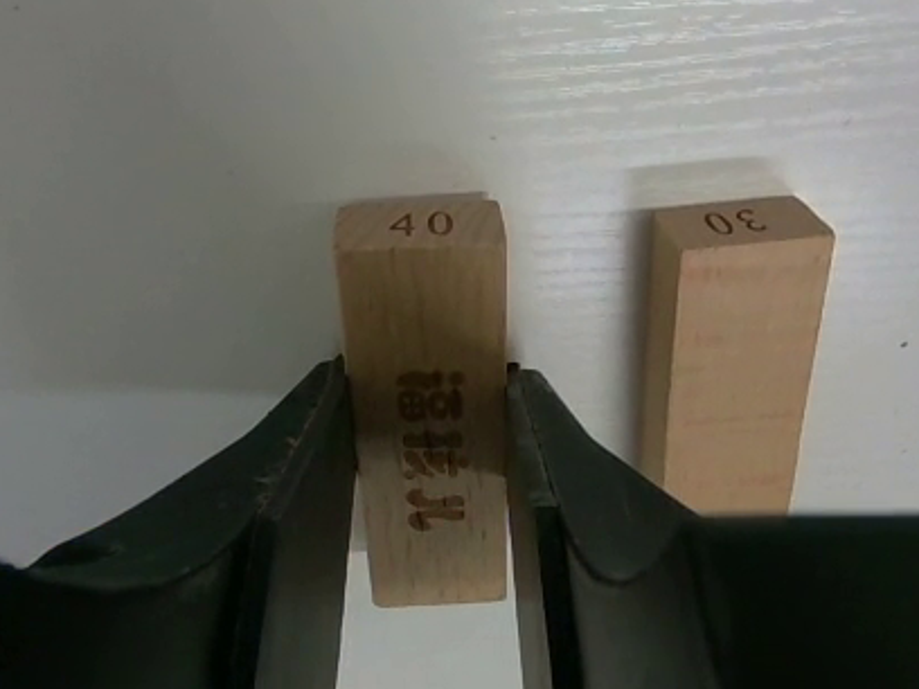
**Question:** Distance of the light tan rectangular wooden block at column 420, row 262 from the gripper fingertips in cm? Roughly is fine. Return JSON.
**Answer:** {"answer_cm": 3}

